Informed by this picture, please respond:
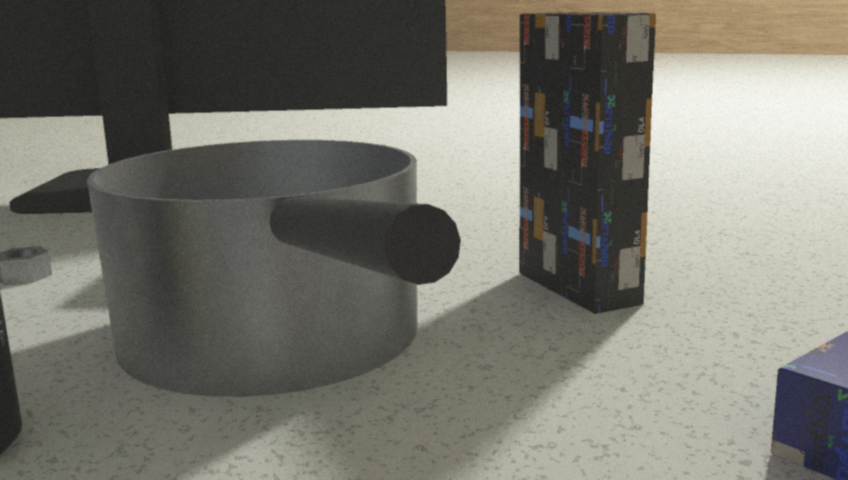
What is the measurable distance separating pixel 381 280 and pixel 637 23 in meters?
0.20

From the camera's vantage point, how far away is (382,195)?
0.42 meters

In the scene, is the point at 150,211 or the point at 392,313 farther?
the point at 392,313

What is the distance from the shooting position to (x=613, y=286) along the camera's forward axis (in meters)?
0.51

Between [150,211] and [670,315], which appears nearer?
[150,211]

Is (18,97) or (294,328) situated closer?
(294,328)

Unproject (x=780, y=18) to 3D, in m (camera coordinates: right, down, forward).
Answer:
(0.959, -0.596, 2.361)

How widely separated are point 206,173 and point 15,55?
0.41 m

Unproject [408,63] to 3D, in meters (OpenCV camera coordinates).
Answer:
(-0.015, -0.167, 0.830)

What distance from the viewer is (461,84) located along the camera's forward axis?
1.82 metres

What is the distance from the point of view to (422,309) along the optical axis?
1.710ft

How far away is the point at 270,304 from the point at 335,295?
3.1cm

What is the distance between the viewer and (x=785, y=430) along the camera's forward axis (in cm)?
34.1

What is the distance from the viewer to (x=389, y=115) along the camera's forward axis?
137.6cm

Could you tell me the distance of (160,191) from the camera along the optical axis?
0.52 meters

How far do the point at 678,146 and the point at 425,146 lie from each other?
11.90 inches

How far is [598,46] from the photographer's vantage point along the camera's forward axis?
18.37 inches
